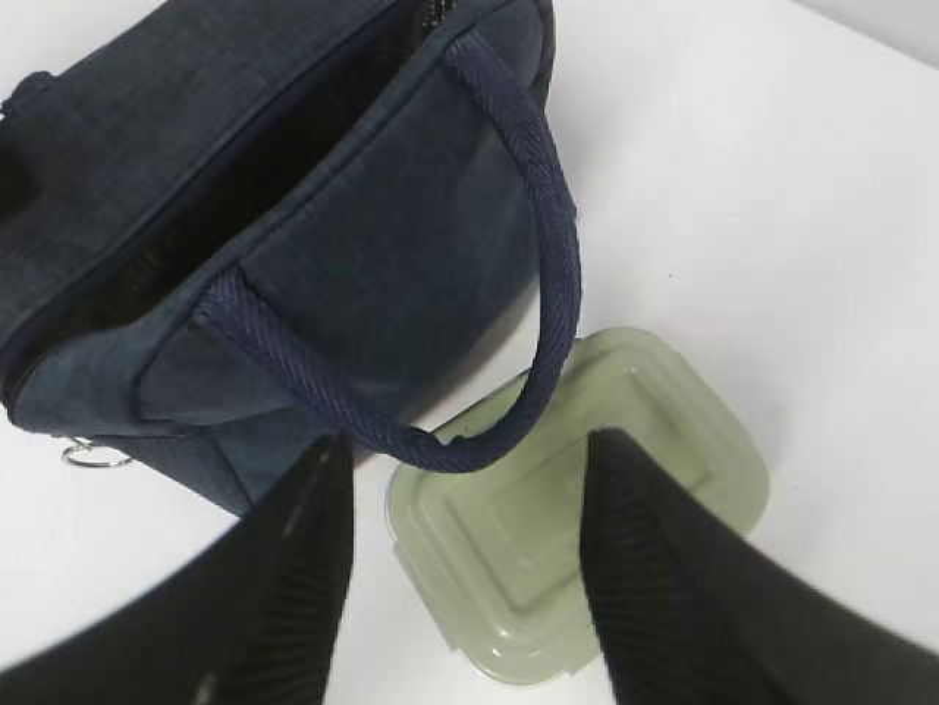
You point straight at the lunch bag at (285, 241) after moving 5cm left and 0cm up.
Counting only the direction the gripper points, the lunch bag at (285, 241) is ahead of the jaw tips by 12cm.
